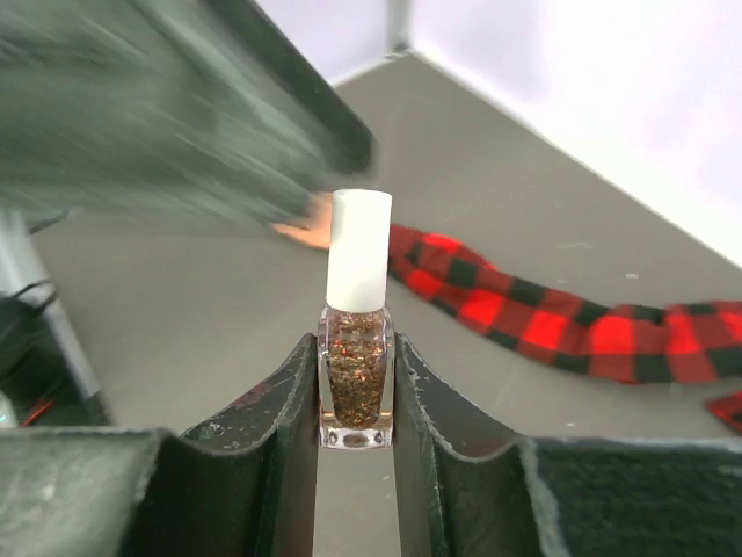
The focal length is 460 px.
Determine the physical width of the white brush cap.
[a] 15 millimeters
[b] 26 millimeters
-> [a] 15 millimeters
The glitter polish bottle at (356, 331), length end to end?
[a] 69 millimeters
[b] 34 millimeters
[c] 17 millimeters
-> [a] 69 millimeters
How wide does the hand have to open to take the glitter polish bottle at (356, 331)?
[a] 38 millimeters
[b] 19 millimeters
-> [b] 19 millimeters
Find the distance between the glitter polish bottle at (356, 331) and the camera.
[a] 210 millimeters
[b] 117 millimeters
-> [b] 117 millimeters
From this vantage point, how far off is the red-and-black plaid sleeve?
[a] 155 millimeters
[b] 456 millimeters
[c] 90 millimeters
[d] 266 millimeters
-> [b] 456 millimeters
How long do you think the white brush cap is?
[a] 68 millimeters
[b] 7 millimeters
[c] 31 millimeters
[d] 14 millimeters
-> [c] 31 millimeters
